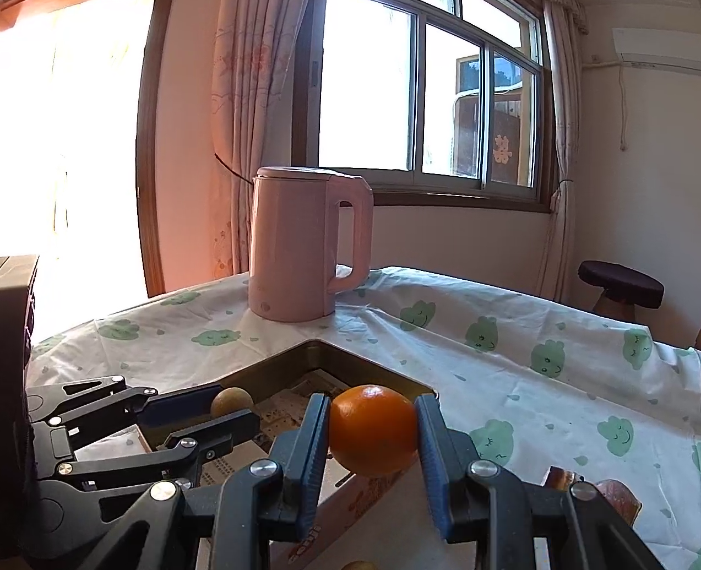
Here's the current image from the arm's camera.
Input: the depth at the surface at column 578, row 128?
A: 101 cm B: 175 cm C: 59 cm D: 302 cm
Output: B
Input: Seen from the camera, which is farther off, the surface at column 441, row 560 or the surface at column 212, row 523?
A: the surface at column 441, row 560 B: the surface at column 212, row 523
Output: A
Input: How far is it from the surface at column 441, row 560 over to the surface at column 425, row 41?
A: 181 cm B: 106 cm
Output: A
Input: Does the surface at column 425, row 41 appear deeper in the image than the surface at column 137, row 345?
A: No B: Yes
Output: B
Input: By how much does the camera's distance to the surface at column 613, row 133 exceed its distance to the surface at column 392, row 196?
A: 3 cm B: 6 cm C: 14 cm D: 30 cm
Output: D
